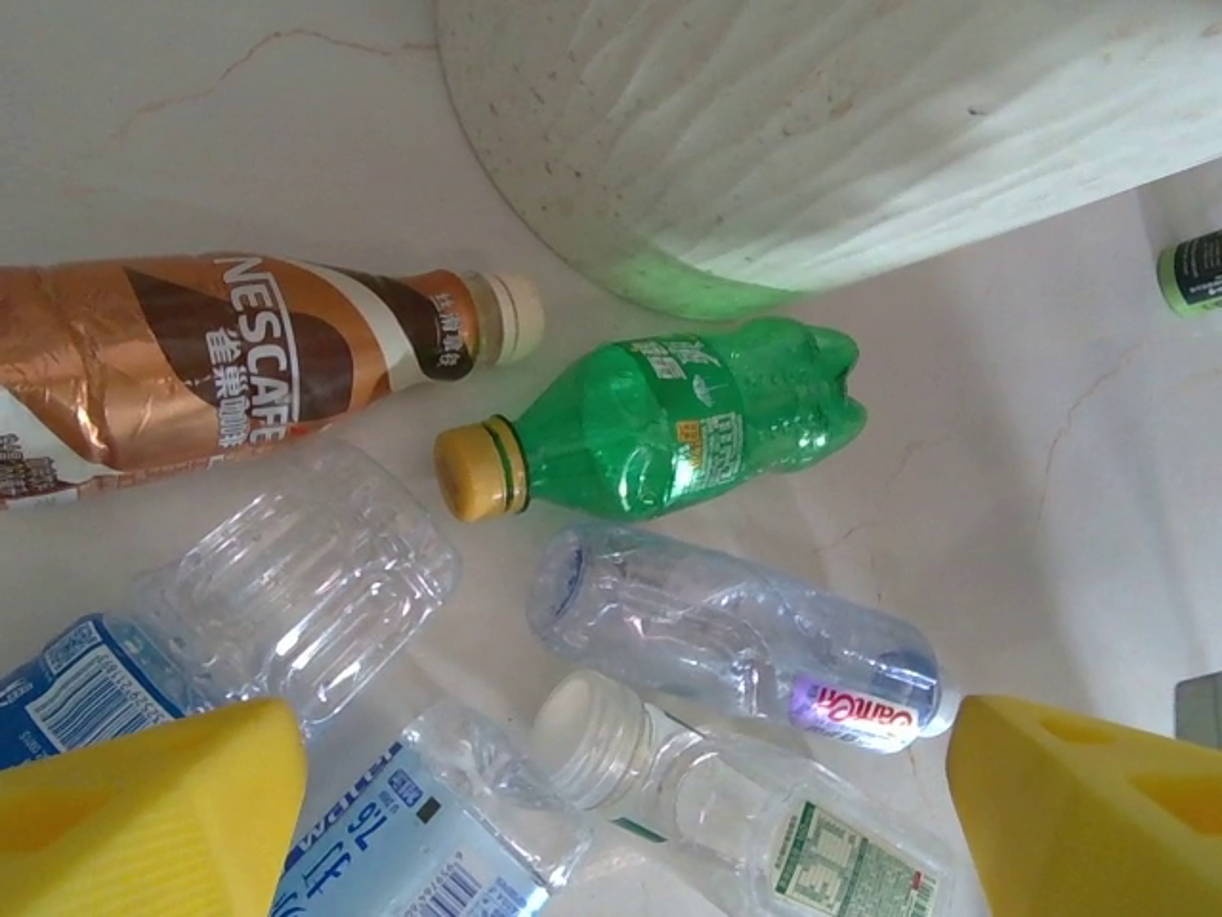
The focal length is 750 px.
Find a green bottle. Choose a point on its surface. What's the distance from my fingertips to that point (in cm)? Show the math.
Where the fingertips would meet: pixel (624, 737), depth: about 9.4 cm
Green bottle: pixel (669, 430), depth: about 23.7 cm
Forward = object depth - fingertip depth = 23.7 - 9.4 = 14.3 cm
Right of the fingertips: about 1.6 cm
Down from the fingertips: about -4.3 cm
Total distance = sqrt(forward^2 + right^2 + down^2) = sqrt(14.3^2 + 1.6^2 + (-4.3)^2) = 15.0 cm
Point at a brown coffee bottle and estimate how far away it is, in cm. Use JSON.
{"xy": [230, 363], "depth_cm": 18.4}
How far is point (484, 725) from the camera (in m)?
0.24
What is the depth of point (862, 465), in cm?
35.5
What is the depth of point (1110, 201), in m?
0.49
